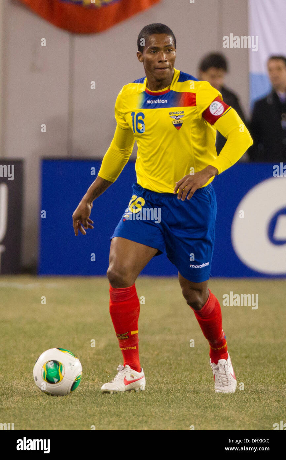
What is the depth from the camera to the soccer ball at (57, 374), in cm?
619.1
